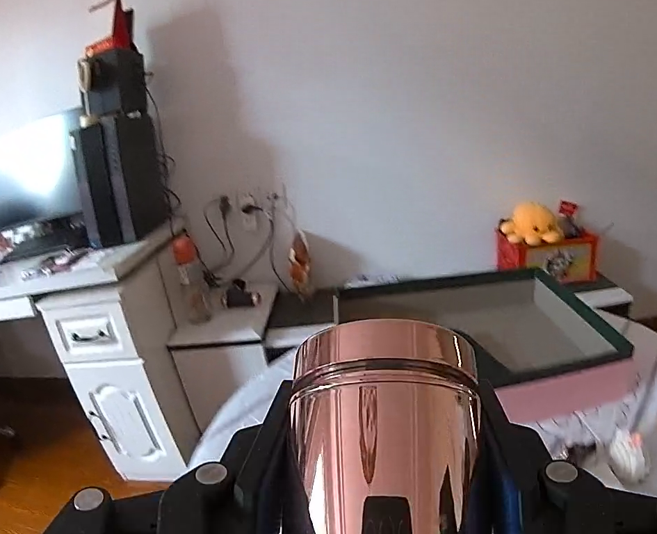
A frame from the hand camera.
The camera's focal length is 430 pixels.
[request] camera to the shallow open box near (557, 338) distance pls
Answer in feet. Number only.
[reply] 1.5
[request] Give the depth of the point at (207, 52) relative to the camera. Answer in feet. Number only.
[reply] 4.2
[request] How far from the camera would you say the shiny rose-gold tin near (385, 449) is? Answer in feet. Number only.
[reply] 0.2
